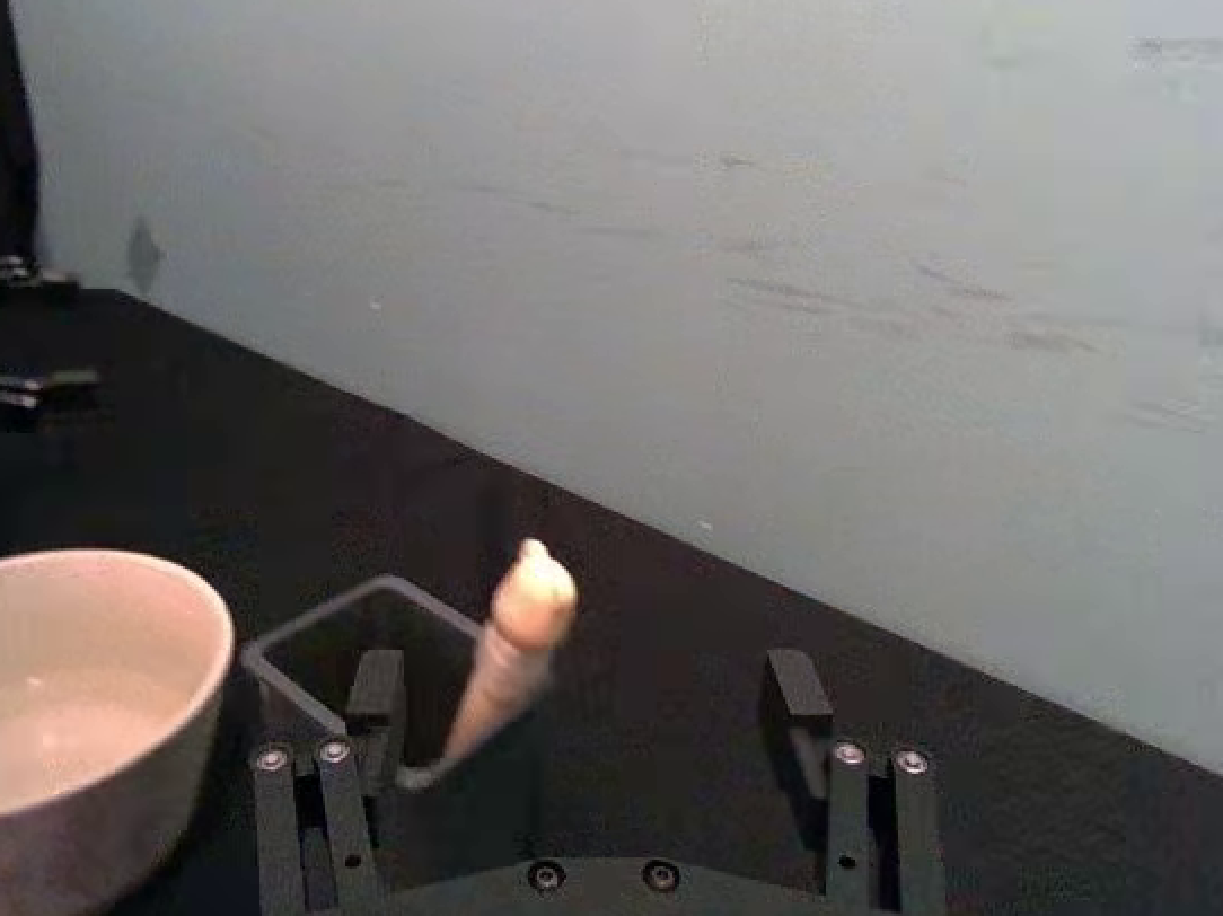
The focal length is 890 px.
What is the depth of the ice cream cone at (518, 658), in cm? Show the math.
Actual size ≈ 1.8 cm
Opposite edges: (477, 645), (550, 669)
Size in pixels = √((550 − 477)² + (669 − 645)²) = 77 px
Depth = focal length × actual size ÷ size in pixels = 890 × 1.8 ÷ 77 = 20.8 cm
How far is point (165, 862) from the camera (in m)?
0.302
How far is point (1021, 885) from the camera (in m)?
0.318
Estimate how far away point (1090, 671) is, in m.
0.407
